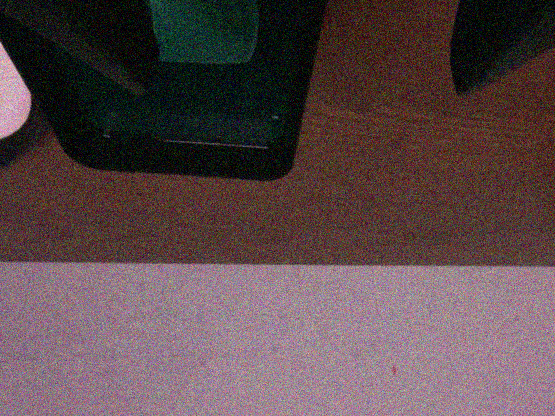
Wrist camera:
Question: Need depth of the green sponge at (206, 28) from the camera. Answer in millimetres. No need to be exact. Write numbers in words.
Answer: Two hundred twenty-seven millimetres

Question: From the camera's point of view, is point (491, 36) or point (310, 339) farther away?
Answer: Point (310, 339)

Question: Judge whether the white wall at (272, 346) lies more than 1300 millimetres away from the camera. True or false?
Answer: False

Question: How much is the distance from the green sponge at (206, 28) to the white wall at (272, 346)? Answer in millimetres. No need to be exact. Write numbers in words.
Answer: Four hundred forty-eight millimetres

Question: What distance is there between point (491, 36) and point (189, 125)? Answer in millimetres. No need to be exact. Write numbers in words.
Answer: Two hundred ninety-three millimetres

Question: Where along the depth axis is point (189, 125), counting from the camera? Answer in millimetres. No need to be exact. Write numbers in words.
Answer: Three hundred thirty-eight millimetres

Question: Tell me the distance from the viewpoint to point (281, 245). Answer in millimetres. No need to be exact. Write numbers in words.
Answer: Five hundred fifty-four millimetres

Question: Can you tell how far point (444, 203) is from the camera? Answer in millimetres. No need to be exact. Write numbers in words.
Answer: Four hundred fifty-seven millimetres

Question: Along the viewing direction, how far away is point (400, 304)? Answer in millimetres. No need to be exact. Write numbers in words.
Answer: Five hundred ninety millimetres

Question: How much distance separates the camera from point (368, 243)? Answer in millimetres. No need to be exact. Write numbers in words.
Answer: Five hundred forty-nine millimetres

